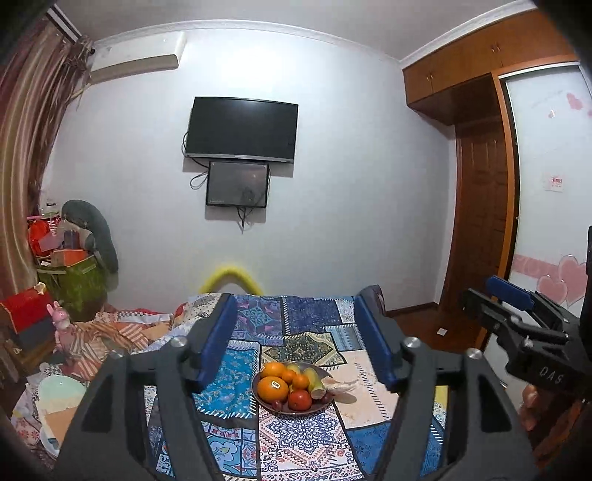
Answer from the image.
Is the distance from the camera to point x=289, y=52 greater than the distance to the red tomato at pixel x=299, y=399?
Yes

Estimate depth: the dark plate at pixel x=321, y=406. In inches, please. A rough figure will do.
About 15 inches

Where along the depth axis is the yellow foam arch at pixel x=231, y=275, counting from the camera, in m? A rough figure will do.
About 1.50 metres

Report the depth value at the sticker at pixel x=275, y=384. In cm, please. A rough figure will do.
About 40 centimetres

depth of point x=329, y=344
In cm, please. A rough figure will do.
About 66 centimetres

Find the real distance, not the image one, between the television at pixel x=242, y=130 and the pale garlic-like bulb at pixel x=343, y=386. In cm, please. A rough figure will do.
About 145 centimetres

